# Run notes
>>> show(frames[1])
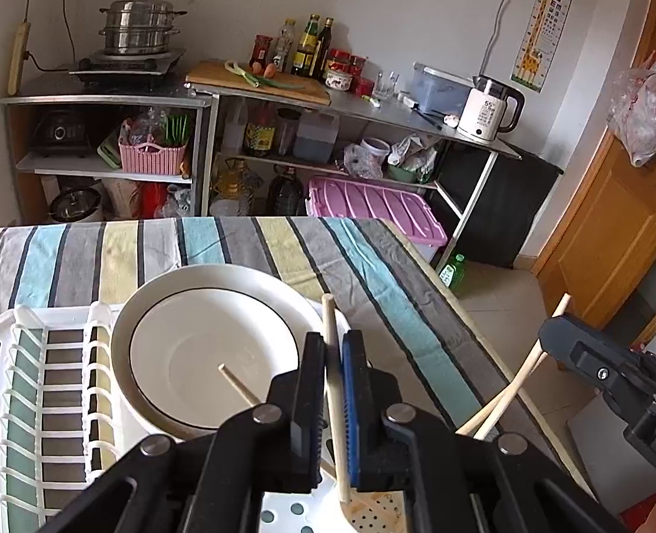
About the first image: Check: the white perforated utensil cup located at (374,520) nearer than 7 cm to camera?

no

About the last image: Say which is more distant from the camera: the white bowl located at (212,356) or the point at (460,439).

white bowl located at (212,356)

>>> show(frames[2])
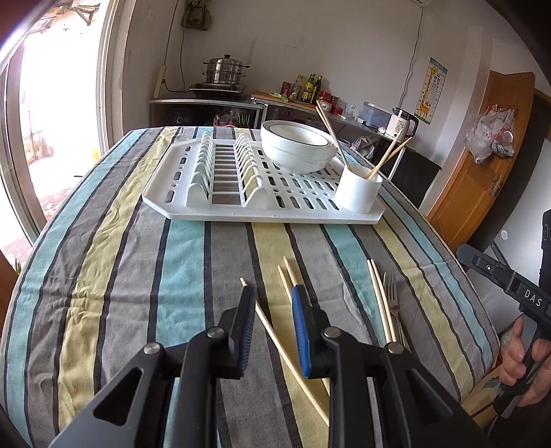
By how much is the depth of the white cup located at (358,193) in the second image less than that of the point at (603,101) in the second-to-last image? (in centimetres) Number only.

101.2

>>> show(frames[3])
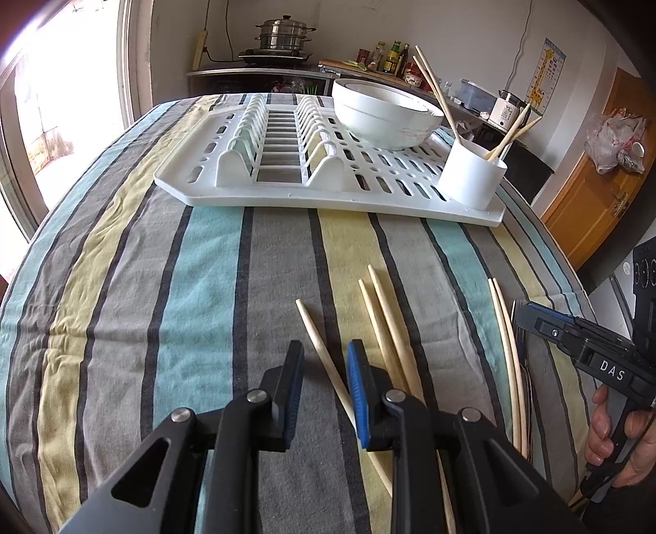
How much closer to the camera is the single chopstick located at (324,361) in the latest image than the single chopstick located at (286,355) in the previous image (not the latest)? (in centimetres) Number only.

2.8

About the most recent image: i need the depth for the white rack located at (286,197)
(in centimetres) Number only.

18.6

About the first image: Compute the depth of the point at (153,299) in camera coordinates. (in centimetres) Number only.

24.4

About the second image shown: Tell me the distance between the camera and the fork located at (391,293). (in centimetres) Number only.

22.6

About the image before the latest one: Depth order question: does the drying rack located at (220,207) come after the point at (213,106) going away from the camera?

no

